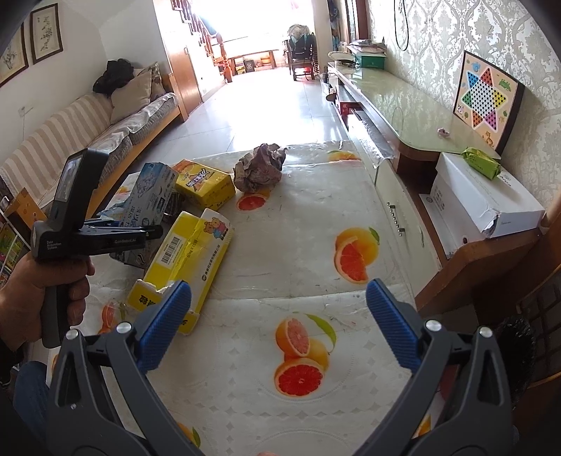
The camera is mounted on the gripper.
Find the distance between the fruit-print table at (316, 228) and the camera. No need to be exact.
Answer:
25 centimetres or so.
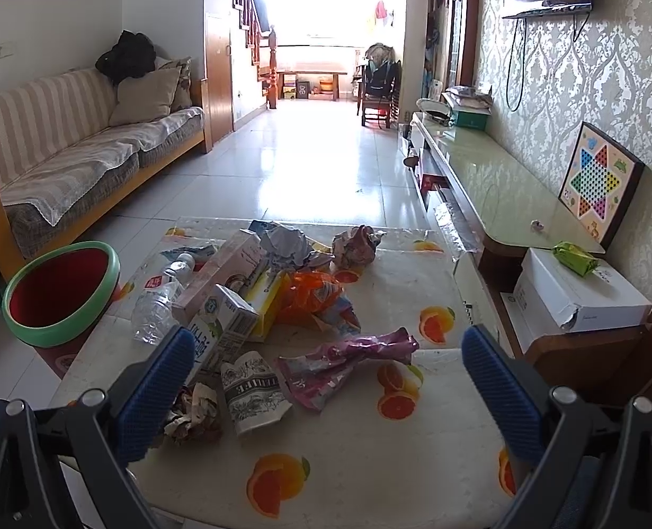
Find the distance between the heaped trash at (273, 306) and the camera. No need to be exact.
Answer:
38 centimetres or so.
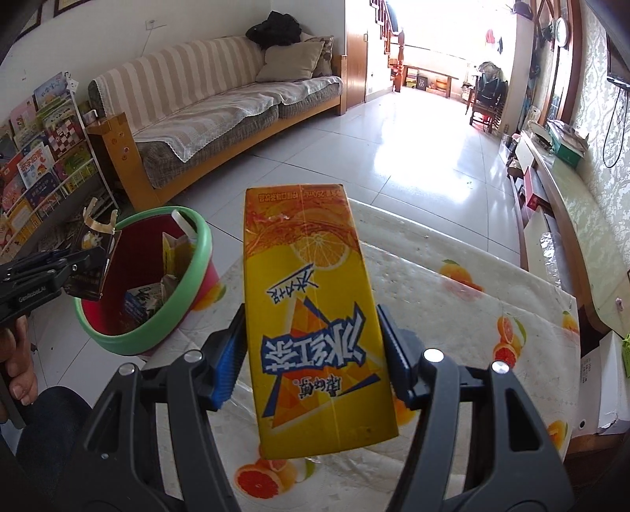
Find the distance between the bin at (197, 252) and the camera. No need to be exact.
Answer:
26 centimetres or so.
